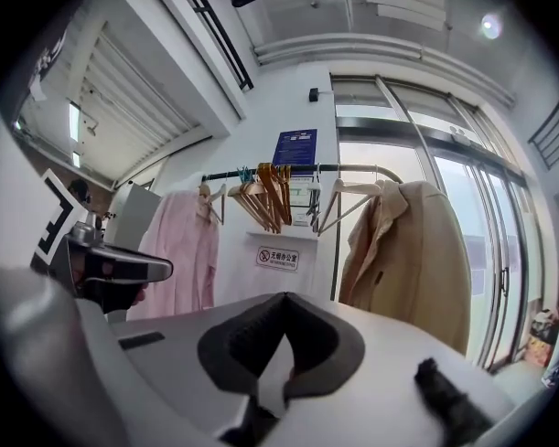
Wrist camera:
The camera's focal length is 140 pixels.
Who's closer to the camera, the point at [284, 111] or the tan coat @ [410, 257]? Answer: the tan coat @ [410, 257]
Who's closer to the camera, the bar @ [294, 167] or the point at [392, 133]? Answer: the bar @ [294, 167]
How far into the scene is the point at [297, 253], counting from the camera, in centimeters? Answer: 72.6 cm
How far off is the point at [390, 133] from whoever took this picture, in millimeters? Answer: 1116 mm
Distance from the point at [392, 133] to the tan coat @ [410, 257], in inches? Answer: 68.6 in
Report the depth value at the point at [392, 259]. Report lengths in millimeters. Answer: 237 mm
